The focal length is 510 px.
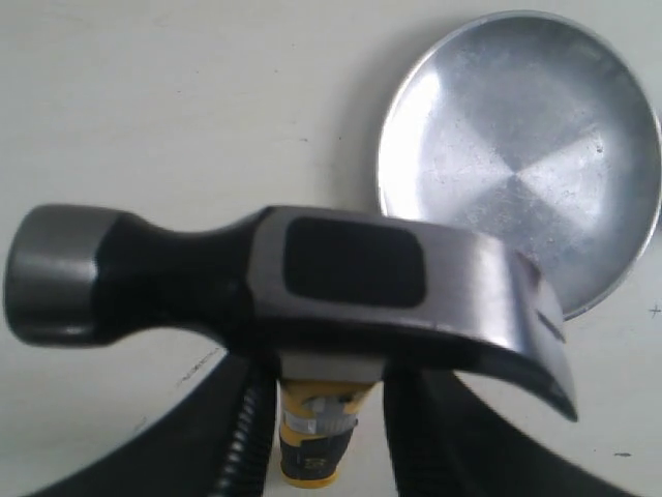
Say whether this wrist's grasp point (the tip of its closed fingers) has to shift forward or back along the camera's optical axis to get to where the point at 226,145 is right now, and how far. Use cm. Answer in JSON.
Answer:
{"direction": "forward", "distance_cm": 19.0}

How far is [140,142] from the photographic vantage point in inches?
11.85

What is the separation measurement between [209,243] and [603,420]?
1.248ft

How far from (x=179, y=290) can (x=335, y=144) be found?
0.839ft

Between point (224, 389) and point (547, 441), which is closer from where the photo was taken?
point (224, 389)

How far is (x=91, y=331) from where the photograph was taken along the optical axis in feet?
0.237

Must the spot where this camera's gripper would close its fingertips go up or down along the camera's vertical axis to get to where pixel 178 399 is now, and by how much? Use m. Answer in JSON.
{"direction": "down", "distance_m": 0.073}

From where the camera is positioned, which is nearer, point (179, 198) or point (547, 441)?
point (179, 198)

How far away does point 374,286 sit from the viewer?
70 mm

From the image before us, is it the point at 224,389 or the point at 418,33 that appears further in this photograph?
the point at 418,33

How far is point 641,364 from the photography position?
36.6 centimetres

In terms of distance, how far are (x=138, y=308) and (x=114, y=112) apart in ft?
0.842

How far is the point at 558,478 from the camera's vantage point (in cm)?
6.2

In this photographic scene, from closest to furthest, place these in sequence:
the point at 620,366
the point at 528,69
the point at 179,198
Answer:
1. the point at 179,198
2. the point at 528,69
3. the point at 620,366

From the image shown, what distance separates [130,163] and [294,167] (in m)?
0.096

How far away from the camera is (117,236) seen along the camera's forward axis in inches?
2.96

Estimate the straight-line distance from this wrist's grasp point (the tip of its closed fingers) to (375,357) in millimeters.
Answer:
50

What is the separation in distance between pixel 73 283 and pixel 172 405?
10.49 inches

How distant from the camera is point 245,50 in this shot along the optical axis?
0.309 meters

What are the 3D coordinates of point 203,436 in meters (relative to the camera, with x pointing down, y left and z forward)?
(0.030, 0.018, 0.072)

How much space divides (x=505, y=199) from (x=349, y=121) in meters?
0.116

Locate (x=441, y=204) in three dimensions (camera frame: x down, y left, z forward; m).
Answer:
(-0.013, -0.072, 0.330)

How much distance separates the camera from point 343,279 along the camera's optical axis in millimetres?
70

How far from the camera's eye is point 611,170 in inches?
13.67

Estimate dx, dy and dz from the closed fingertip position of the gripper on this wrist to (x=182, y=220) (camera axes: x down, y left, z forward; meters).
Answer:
(-0.035, 0.090, 0.187)

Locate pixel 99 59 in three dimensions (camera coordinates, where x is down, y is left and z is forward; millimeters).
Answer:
(-95, 132, 296)

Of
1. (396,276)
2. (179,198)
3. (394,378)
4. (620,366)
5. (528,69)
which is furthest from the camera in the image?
(620,366)
